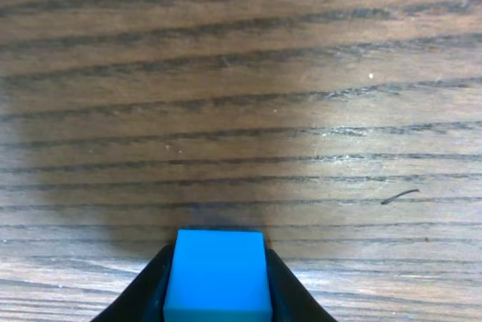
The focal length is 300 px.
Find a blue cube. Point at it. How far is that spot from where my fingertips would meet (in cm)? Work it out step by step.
Where the fingertips would meet: pixel (217, 261), depth ≈ 9.9 cm
Blue cube: pixel (218, 295), depth ≈ 7.2 cm
Ahead = object depth - fingertip depth = 7.2 - 9.9 = -2.7 cm
Right of the fingertips ≈ 0.0 cm
Down from the fingertips ≈ 0.0 cm
Total distance = √(ahead² + right² + down²) = √((-2.7)² + 0.0² + 0.0²) = 2.7 cm
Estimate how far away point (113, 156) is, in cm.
8.1
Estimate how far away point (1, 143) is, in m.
0.081
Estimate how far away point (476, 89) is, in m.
0.068
